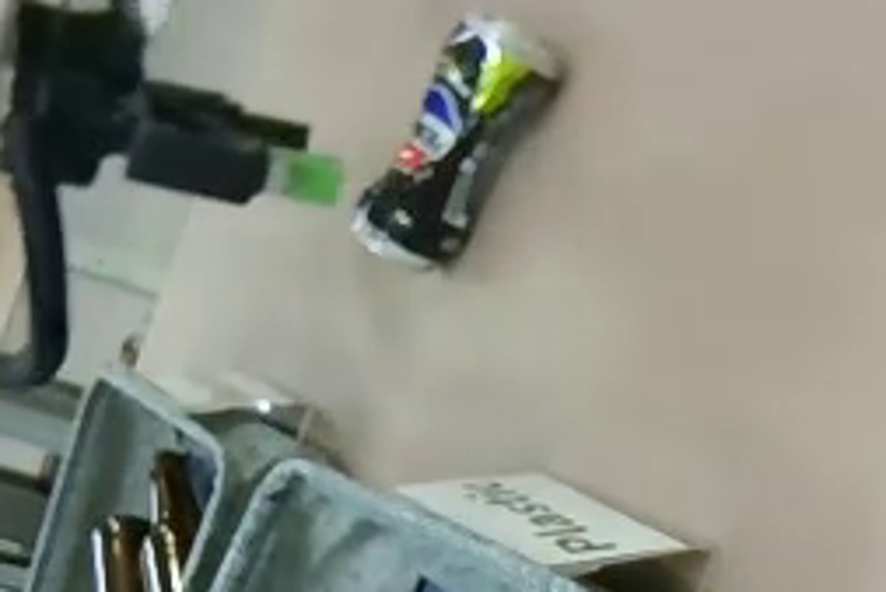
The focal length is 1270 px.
The black can — real length? No need to be exact. Spell it out.
Answer: thirteen centimetres
Ignore everything else; how wide is the black can? No need to be exact. Spell it out.
Answer: five centimetres
